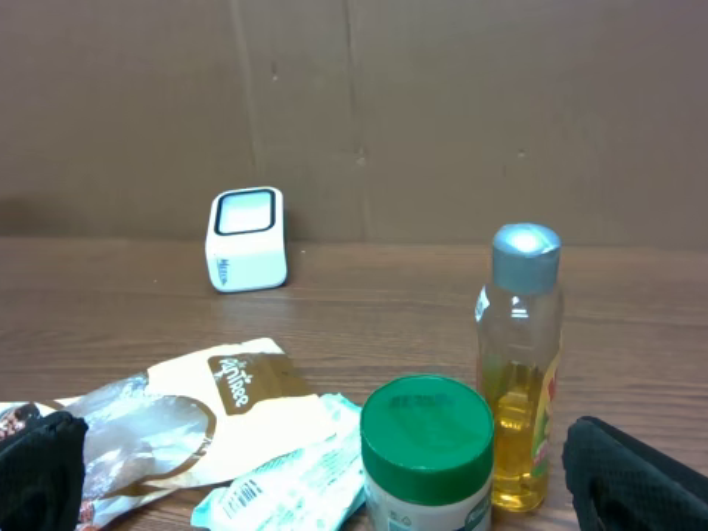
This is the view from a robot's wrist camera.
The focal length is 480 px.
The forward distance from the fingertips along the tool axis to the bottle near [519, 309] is 13 centimeters.
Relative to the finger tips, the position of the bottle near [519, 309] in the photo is higher.
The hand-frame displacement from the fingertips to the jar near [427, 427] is 4 centimeters to the right, 9 centimeters down and 10 centimeters forward.
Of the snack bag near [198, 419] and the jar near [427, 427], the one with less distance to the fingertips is the jar.
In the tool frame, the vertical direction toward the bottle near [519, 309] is down.
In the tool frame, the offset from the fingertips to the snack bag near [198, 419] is 9 centimeters to the left, 16 centimeters down and 18 centimeters forward.
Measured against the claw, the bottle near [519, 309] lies right.
